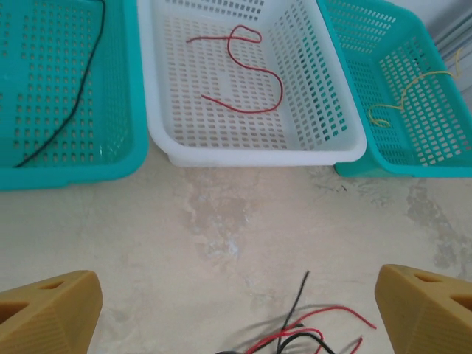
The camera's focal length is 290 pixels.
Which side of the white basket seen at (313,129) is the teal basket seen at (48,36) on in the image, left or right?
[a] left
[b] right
a

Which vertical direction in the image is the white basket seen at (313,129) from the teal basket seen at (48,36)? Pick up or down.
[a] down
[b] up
a

